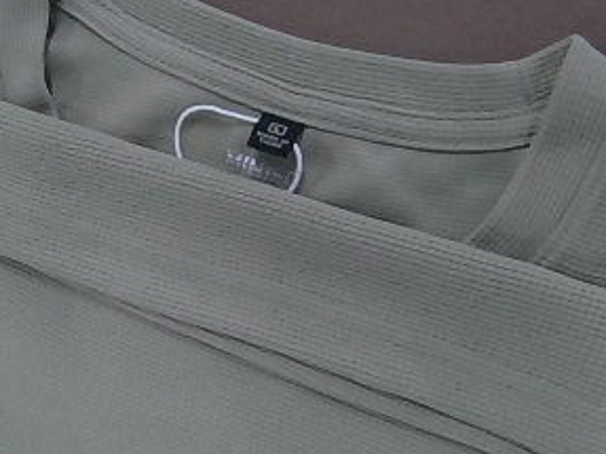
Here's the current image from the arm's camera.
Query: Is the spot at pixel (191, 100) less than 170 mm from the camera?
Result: nope
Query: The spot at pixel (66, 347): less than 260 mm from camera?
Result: nope
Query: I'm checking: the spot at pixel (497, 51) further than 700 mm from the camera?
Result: nope
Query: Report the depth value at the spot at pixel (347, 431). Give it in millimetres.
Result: 316
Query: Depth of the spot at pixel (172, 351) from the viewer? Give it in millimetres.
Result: 327
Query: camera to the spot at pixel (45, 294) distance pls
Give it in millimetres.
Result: 333
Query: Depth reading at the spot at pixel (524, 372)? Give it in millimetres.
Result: 296
